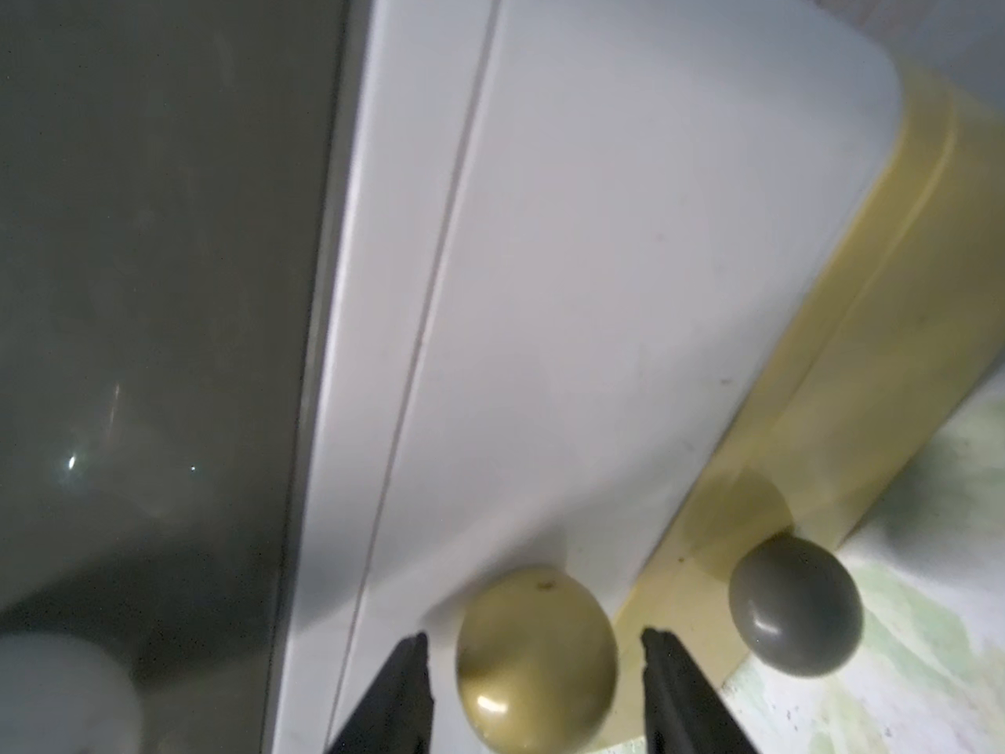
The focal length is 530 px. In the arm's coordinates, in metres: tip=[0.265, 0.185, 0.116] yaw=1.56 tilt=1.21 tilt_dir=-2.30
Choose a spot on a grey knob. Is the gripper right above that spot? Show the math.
Grey knob: at (793, 596)
Where the gripper would land: (757, 618)
Error right in the picture ≈ 0.007 m
Error up in the picture ≈ 0.005 m
Picture right, in the arm's axes = (cos(yaw), sin(yaw)) = (cos(1.56), sin(1.56)) = (0.011, 1.000)
Picture up, in the arm's axes = (-sin(yaw), cos(yaw)) = (-1.000, 0.011)
Move = error right × picture right + error up × picture up = 0.007 × (0.011, 1.000) + 0.005 × (-1.000, 0.011) = (-0.005, 0.007) m
Target = tip + move = (0.265, 0.185) + (-0.005, 0.007) = (0.260, 0.192) m
Length of the move = √((-0.005)² + 0.007²) = 0.009 m
Lined up (within 0.02 m)? 0.009 < 0.02, so yes
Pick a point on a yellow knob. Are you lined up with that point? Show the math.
Yellow knob: at (538, 652)
Where the gripper would land: (757, 618)
Error right in the picture ≈ 0.013 m, ignoring height (the point only appears left of the landing spot because of the viewpoint)
Error up in the picture ≈ 0.004 m
Picture right, in the arm's axes = (cos(yaw), sin(yaw)) = (cos(1.56), sin(1.56)) = (0.011, 1.000)
Picture up, in the arm's axes = (-sin(yaw), cos(yaw)) = (-1.000, 0.011)
Move = error right × picture right + error up × picture up = 0.013 × (0.011, 1.000) + 0.004 × (-1.000, 0.011) = (-0.004, 0.013) m
Target = tip + move = (0.265, 0.185) + (-0.004, 0.013) = (0.261, 0.198) m
Length of the move = √((-0.004)² + 0.013²) = 0.014 m
Lined up (within 0.02 m)? 0.014 < 0.02, so yes
